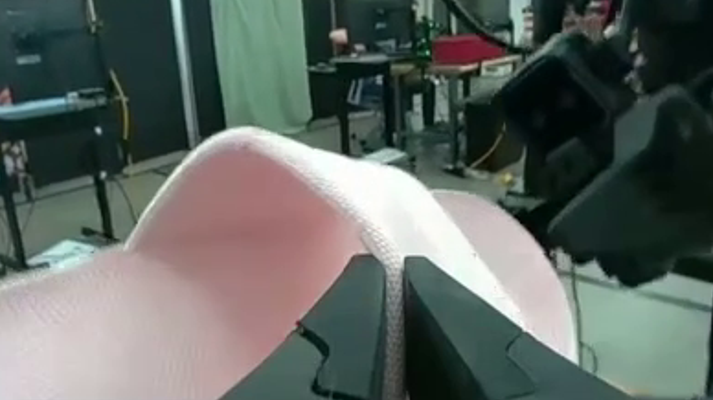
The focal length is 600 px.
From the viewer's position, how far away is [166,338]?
16.4cm

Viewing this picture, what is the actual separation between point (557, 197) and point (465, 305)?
250 mm

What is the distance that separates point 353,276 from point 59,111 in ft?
10.767

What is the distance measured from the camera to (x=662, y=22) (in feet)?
0.987

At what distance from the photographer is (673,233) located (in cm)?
24.0

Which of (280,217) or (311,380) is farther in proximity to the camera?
(280,217)

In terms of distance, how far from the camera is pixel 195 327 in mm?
166

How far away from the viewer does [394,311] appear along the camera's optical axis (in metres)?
0.094

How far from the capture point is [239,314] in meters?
0.166

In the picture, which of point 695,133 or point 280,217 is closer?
point 280,217

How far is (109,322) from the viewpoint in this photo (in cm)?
16.2

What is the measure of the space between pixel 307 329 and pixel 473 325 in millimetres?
21

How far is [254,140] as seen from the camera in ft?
0.442

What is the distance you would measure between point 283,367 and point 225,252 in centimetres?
10.5

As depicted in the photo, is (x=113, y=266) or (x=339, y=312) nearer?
(x=339, y=312)

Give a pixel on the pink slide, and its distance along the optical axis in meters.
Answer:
[109,322], 0.162 meters

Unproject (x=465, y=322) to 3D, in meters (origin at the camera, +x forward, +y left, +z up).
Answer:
(0.079, -0.014, -0.016)

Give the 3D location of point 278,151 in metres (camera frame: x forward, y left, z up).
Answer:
(0.127, 0.017, 0.011)
